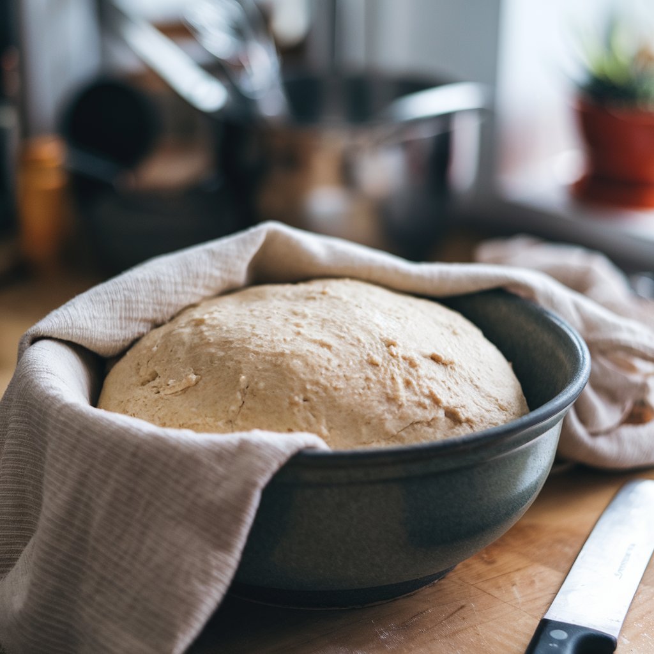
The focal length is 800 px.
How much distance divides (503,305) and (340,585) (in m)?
0.29

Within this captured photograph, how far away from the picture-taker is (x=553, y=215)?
1398 millimetres

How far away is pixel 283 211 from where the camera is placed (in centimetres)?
109

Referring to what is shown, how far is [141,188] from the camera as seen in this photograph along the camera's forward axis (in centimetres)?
128

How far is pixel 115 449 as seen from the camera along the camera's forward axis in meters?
0.40

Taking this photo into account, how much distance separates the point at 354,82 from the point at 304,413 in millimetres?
1000

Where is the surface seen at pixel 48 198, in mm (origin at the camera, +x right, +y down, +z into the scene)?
(-448, -207, 1290)

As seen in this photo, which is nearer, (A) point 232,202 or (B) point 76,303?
(B) point 76,303

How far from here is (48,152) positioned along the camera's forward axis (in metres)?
1.30

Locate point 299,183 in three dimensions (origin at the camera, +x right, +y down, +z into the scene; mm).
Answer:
(-37, -191, 1069)

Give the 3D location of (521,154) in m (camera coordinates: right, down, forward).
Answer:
(0.38, -0.34, 1.58)

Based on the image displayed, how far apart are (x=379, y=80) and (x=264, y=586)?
1061mm

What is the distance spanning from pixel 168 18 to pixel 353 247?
121 cm

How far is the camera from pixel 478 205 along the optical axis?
157 cm

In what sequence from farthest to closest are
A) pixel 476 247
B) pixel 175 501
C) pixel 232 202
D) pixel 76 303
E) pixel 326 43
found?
pixel 326 43 → pixel 476 247 → pixel 232 202 → pixel 76 303 → pixel 175 501

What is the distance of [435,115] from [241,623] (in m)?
0.76

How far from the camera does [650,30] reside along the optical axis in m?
1.30

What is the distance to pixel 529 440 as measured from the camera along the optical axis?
0.44 metres

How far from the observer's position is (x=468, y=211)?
1575mm

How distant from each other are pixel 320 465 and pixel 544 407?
0.13m

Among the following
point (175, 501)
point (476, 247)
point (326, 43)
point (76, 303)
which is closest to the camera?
point (175, 501)

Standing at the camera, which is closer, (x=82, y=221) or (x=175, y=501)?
(x=175, y=501)

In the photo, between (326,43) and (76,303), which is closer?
(76,303)
